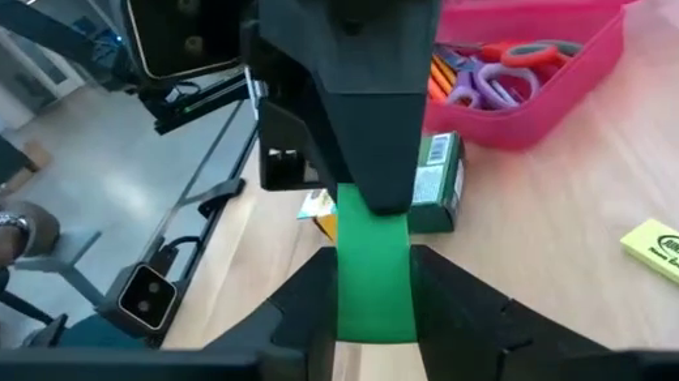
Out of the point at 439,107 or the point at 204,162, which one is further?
the point at 204,162

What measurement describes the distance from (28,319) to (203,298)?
27.86 inches

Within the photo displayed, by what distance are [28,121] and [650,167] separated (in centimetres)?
590.8

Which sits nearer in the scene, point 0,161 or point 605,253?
point 605,253

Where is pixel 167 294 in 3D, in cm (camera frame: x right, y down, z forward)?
(-14.6, 8.8, 35.4)

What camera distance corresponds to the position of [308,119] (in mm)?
158

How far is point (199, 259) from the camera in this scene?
406 mm

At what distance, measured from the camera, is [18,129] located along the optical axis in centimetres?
479.8

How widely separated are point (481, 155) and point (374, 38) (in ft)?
0.688

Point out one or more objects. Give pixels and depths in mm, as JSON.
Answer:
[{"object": "green eraser", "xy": [375, 273], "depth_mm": 107}]

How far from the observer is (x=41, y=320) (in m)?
0.830

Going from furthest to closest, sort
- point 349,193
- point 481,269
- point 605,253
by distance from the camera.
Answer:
point 481,269
point 605,253
point 349,193

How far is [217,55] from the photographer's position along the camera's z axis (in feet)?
0.546

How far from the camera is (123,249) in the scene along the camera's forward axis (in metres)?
2.477

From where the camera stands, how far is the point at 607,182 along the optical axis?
0.812ft

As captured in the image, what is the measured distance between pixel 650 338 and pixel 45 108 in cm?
576.4

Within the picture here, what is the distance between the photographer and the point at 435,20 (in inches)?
5.37

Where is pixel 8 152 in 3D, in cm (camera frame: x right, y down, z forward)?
(-369.8, -43.1, 457.6)
